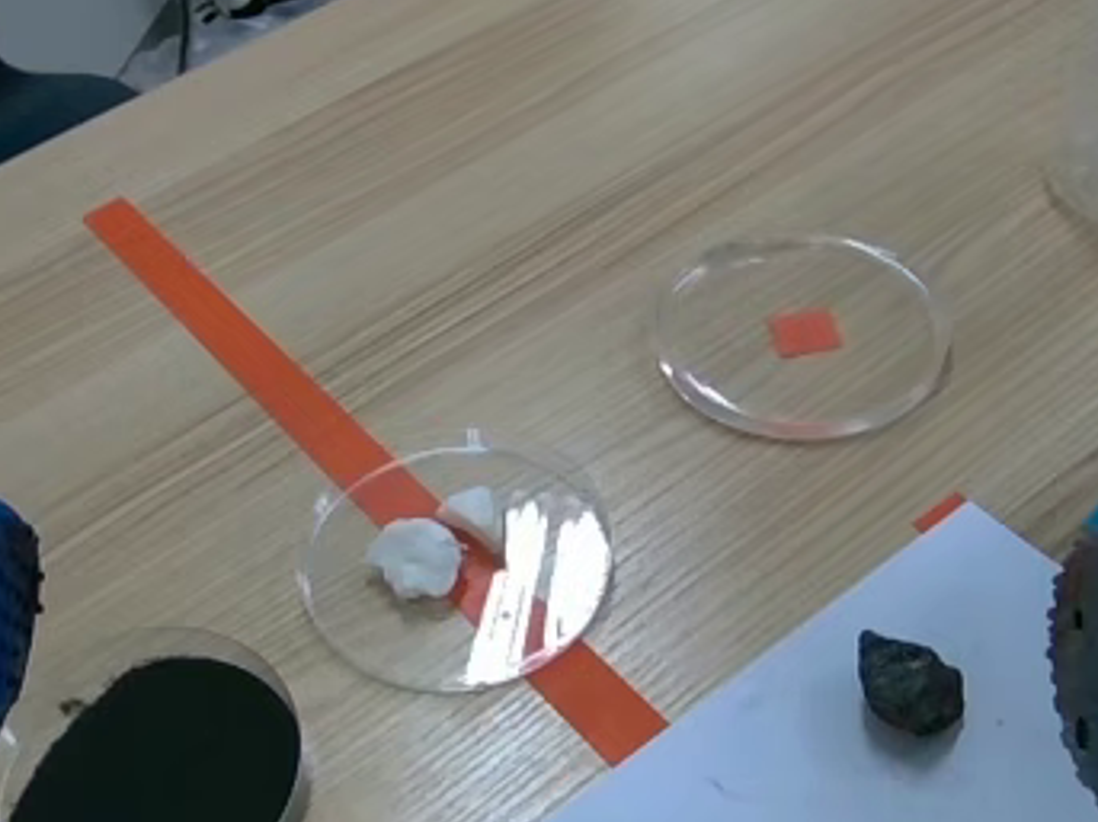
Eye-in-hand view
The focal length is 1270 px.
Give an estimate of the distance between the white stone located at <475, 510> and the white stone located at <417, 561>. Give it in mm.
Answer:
23
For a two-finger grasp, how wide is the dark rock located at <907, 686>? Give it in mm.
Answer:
23
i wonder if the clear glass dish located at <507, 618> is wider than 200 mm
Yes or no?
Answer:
no
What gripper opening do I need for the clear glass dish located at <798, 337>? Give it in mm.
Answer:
87
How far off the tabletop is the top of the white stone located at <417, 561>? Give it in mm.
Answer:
17
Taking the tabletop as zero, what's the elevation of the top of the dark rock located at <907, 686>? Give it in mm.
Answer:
16
